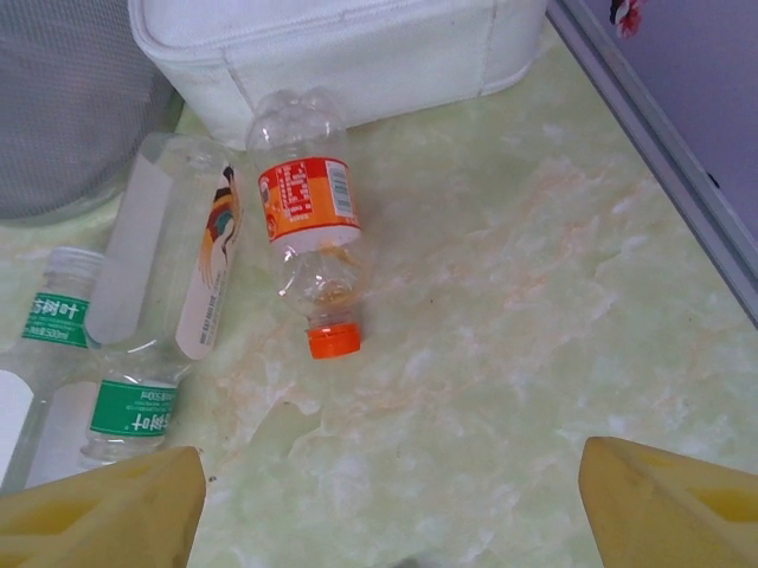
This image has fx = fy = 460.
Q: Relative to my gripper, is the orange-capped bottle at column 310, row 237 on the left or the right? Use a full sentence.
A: In the photo, the orange-capped bottle at column 310, row 237 is found to the left of the gripper.
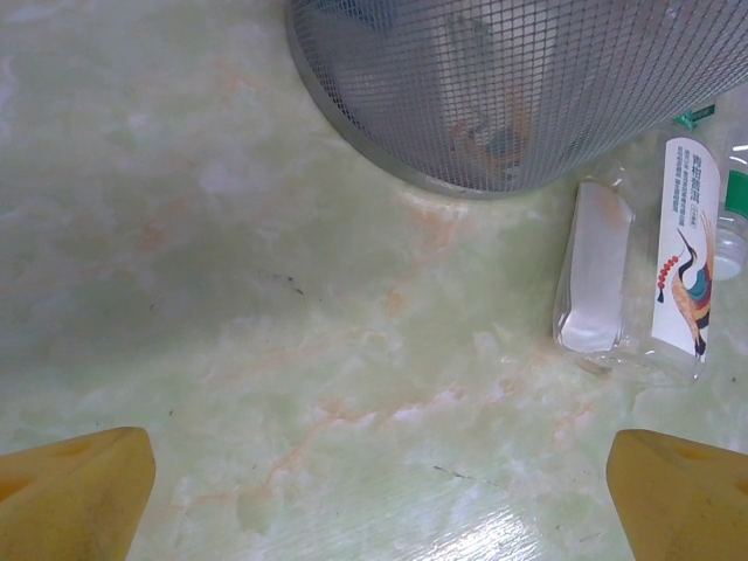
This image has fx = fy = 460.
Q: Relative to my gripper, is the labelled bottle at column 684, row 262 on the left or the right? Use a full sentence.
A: In the photo, the labelled bottle at column 684, row 262 is found to the right of the gripper.
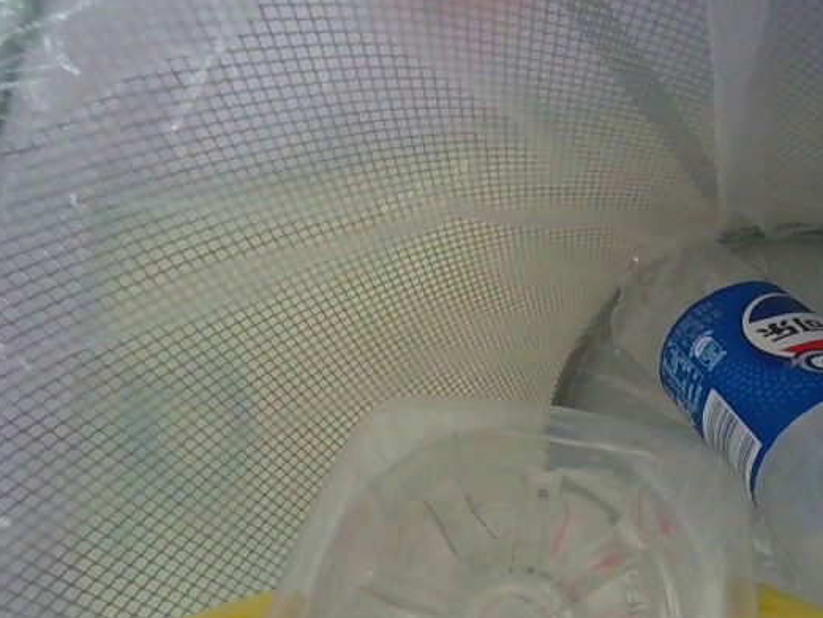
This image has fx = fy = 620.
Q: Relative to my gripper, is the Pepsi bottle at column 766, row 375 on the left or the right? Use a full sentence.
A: In the photo, the Pepsi bottle at column 766, row 375 is found to the right of the gripper.
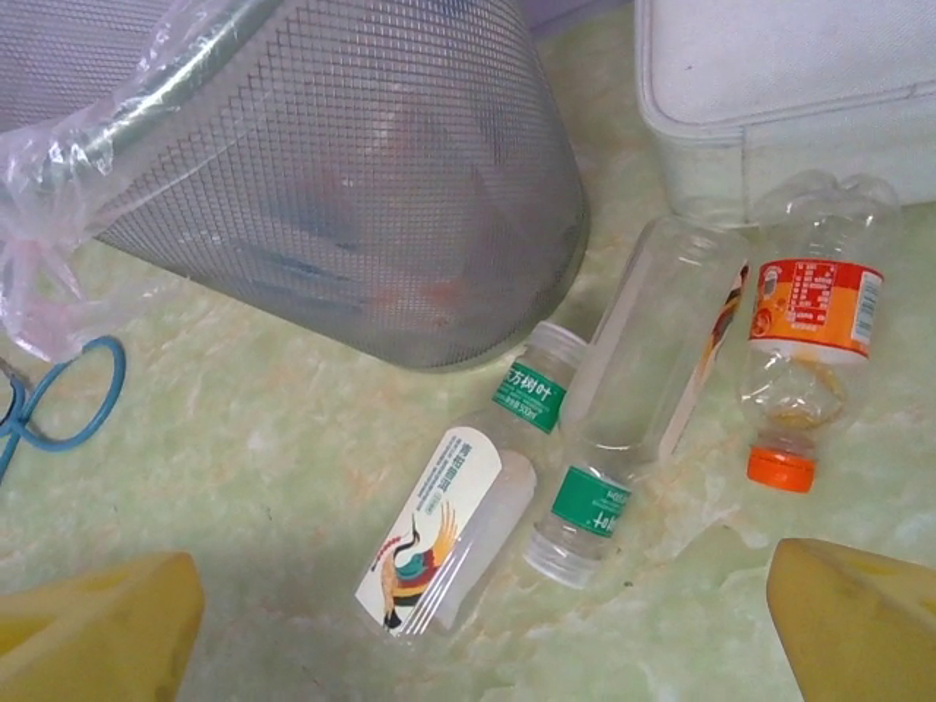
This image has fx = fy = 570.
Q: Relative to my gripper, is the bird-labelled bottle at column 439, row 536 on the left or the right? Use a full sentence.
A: In the photo, the bird-labelled bottle at column 439, row 536 is found to the left of the gripper.
